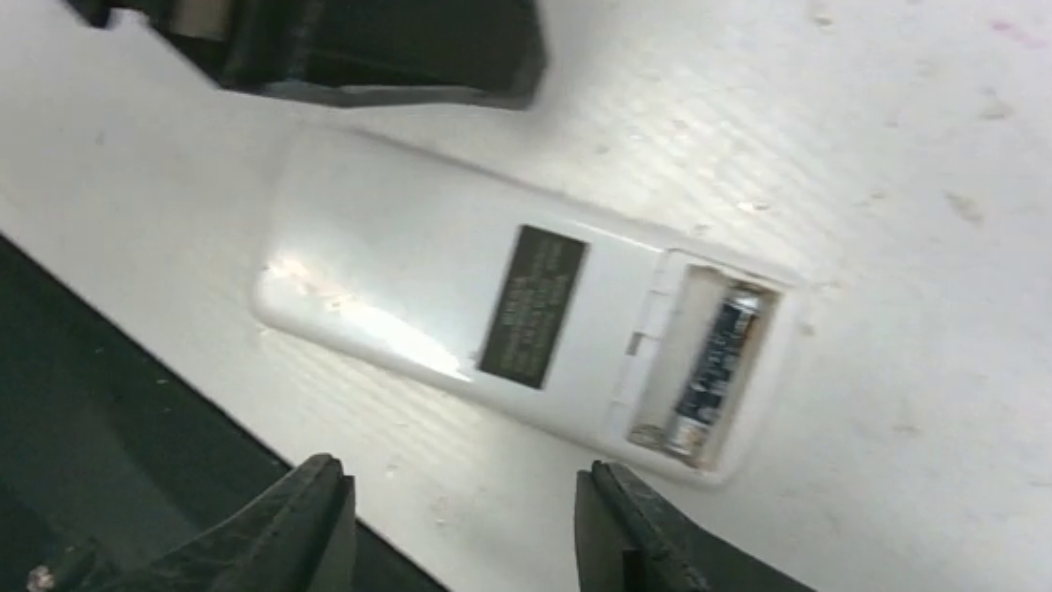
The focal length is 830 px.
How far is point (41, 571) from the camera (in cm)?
25.0
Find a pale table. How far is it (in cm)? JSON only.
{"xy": [1012, 201], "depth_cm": 19.4}
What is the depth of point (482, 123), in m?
0.217
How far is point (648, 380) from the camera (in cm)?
19.6
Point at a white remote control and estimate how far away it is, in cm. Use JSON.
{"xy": [401, 268], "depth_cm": 20.6}
